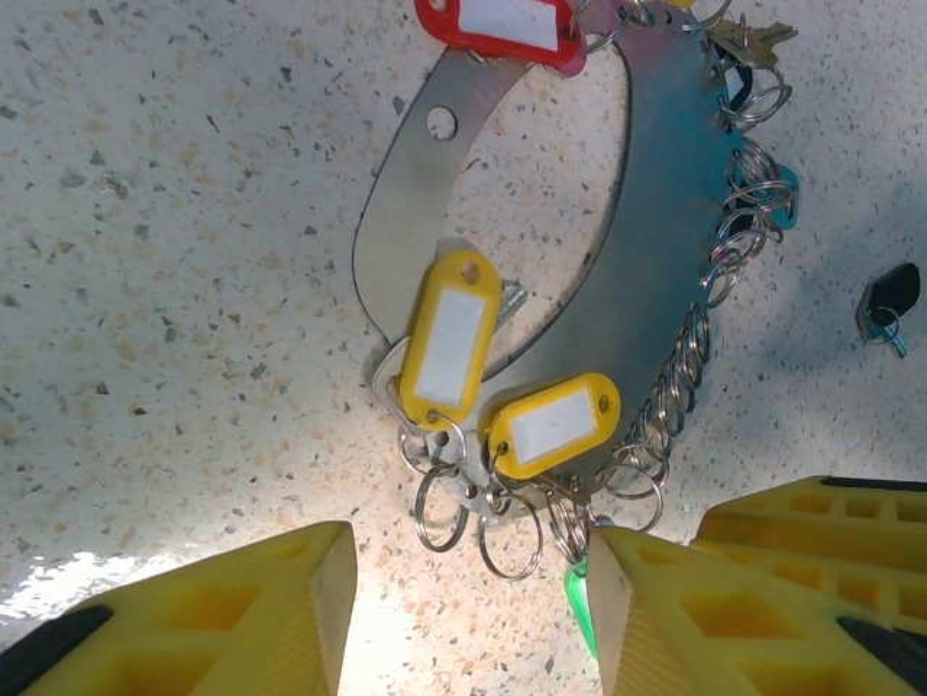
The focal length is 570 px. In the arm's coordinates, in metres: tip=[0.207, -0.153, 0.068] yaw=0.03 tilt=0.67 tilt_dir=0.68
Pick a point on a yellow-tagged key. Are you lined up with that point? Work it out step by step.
Yellow-tagged key: at (561, 421)
Where the gripper would land if lowered straight down: (349, 465)
Gap right in the picture ≈ 0.062 m
Gap up in the picture ≈ 0.006 m
Picture right, in the arm's axes = (cos(yaw), sin(yaw)) = (cos(0.03), sin(0.03)) = (1.000, 0.030)
Picture up, in the arm's axes = (-sin(yaw), cos(yaw)) = (-0.030, 1.000)
Move = gap right × picture right + gap up × picture up = 0.062 × (1.000, 0.030) + 0.006 × (-0.030, 1.000) = (0.062, 0.008) m
Target = tip + move = (0.207, -0.153) + (0.062, 0.008) = (0.269, -0.145) m
Length of the move = √(0.062² + 0.008²) = 0.063 m
Lined up (within 0.02 m)? 0.063 ≥ 0.02, so no
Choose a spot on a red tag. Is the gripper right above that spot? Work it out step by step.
Red tag: at (529, 29)
Where the gripper would land if lowered straight down: (349, 465)
Gap right in the picture ≈ 0.052 m
Gap up in the picture ≈ 0.115 m
Picture right, in the arm's axes = (cos(yaw), sin(yaw)) = (cos(0.03), sin(0.03)) = (1.000, 0.030)
Picture up, in the arm's axes = (-sin(yaw), cos(yaw)) = (-0.030, 1.000)
Move = gap right × picture right + gap up × picture up = 0.052 × (1.000, 0.030) + 0.115 × (-0.030, 1.000) = (0.049, 0.117) m
Target = tip + move = (0.207, -0.153) + (0.049, 0.117) = (0.256, -0.036) m
Length of the move = √(0.049² + 0.117²) = 0.127 m
Lined up (within 0.02 m)? 0.127 ≥ 0.02, so no
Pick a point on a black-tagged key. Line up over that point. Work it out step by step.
Black-tagged key: at (892, 293)
Where the gripper would land if lowered straight down: (349, 465)
Gap right in the picture ≈ 0.266 m
Gap up in the picture ≈ 0.044 m
Picture right, in the arm's axes = (cos(yaw), sin(yaw)) = (cos(0.03), sin(0.03)) = (1.000, 0.030)
Picture up, in the arm's axes = (-sin(yaw), cos(yaw)) = (-0.030, 1.000)
Move = gap right × picture right + gap up × picture up = 0.266 × (1.000, 0.030) + 0.044 × (-0.030, 1.000) = (0.265, 0.052) m
Target = tip + move = (0.207, -0.153) + (0.265, 0.052) = (0.472, -0.101) m
Length of the move = √(0.265² + 0.052²) = 0.270 m
Lined up before moving (within 0.02 m)? 0.270 ≥ 0.02, so no
